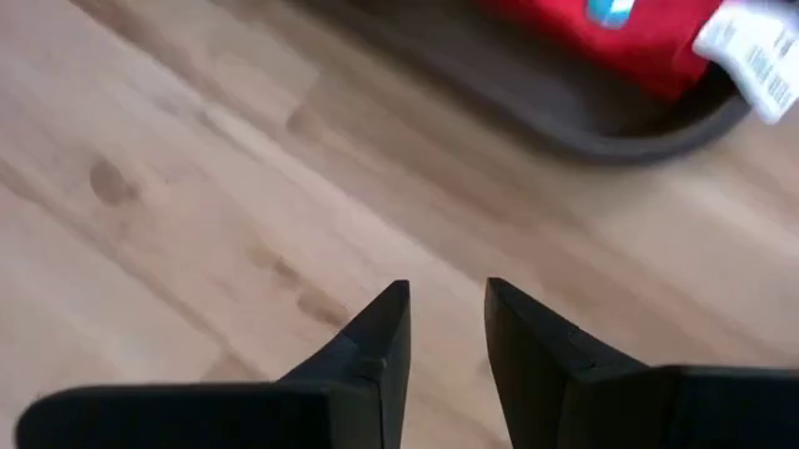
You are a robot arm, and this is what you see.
[request] Can you tell me which way the gripper should slide sideways to line up with the red napkin at (637, 44)?
[reply] Right
[request] Name the horizontal side of the gripper, as seen in the picture, where the white tag at (749, 56) is.
[reply] Right
[request] Along the gripper's pointing axis, does a displacement of 20 cm leave the fingertips short of the plane level with the red napkin at (637, 44)?
[reply] No
